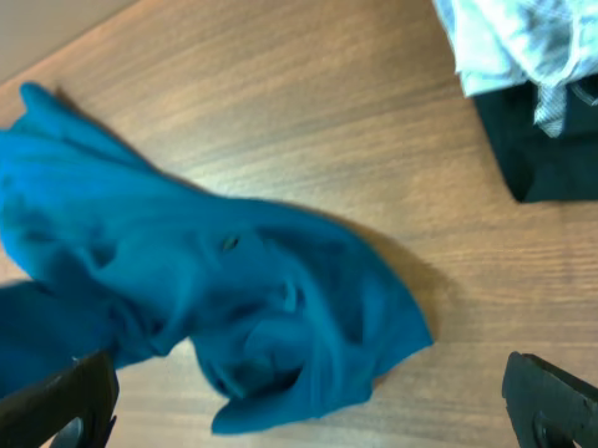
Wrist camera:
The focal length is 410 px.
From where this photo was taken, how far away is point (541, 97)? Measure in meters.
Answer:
Approximately 0.229 meters.
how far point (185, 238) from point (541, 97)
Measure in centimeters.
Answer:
Looks like 28.9 centimeters.
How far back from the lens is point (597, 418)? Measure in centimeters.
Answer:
6.4 centimeters from the camera.
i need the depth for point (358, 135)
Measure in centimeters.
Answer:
About 32.2 centimeters.
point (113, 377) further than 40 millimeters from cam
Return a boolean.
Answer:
True
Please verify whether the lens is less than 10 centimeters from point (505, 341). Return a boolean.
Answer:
False
